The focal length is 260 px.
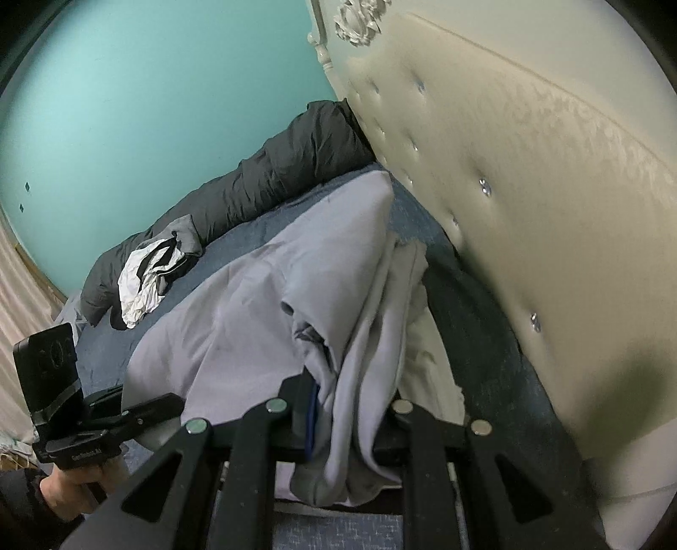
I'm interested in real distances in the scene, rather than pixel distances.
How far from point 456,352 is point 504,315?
0.072m

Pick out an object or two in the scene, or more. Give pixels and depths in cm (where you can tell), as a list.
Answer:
- beige curtain (13, 305)
- plain turquoise wall (148, 105)
- crumpled black-and-white garment (148, 279): 78.6 cm

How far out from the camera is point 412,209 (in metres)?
0.472

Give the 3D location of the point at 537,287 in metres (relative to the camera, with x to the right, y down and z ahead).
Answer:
(0.162, -0.001, 0.166)

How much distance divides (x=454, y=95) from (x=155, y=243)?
1.095 metres

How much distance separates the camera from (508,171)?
14.8 cm

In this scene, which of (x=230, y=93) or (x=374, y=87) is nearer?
(x=374, y=87)

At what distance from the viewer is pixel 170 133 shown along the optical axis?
34.93 inches

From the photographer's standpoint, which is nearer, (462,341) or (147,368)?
(147,368)

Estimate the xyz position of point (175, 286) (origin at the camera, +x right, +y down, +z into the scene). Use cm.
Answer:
(-58.5, -0.9, 80.6)

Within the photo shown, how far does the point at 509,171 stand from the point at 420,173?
249 millimetres

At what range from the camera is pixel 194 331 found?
0.175m

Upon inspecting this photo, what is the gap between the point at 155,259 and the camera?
811 millimetres

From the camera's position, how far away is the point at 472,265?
31.3 cm

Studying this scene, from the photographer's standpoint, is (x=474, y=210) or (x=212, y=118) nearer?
(x=474, y=210)

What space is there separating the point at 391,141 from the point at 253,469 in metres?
0.547

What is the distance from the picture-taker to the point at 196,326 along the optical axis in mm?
177

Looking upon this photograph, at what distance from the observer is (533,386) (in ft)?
0.598
